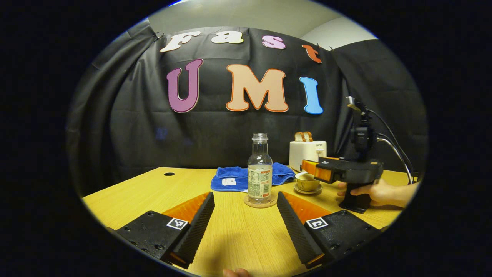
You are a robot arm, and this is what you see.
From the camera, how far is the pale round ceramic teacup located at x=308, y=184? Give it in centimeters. around 28.7 centimeters
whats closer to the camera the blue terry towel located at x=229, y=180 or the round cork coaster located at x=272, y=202 the round cork coaster
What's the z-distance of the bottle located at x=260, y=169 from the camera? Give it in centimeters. around 26.5 centimeters
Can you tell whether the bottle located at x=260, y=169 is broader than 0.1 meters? no
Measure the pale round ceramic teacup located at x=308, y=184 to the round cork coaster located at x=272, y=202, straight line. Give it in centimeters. around 11.4 centimeters
